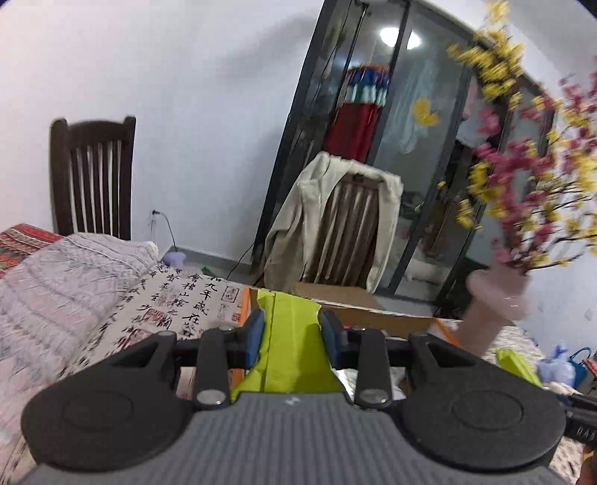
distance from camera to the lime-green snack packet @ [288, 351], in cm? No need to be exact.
I'd say 11 cm.

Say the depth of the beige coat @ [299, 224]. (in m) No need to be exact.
That's 1.10 m.

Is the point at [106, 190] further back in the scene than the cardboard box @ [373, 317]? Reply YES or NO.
YES.

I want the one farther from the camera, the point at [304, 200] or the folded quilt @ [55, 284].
That's the point at [304, 200].

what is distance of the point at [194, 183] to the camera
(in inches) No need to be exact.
Depth: 61 in.

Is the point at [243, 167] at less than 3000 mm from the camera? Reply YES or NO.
YES.

